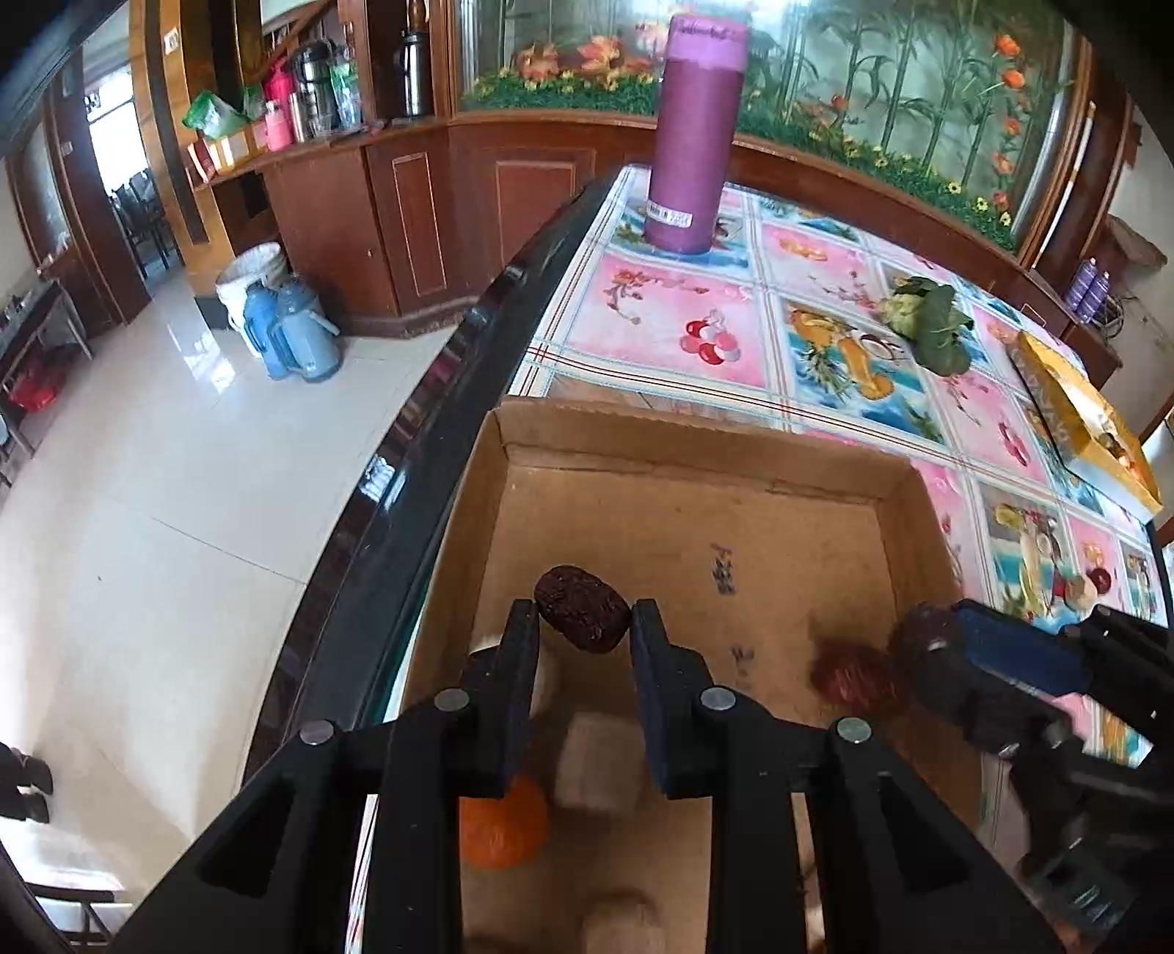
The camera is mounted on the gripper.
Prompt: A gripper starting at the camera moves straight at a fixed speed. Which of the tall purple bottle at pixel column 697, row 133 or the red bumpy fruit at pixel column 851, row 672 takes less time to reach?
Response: The red bumpy fruit.

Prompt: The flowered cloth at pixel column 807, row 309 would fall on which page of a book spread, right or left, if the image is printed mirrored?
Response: Left.

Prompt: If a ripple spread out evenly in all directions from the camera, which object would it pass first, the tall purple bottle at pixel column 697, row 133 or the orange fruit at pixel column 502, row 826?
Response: The orange fruit.

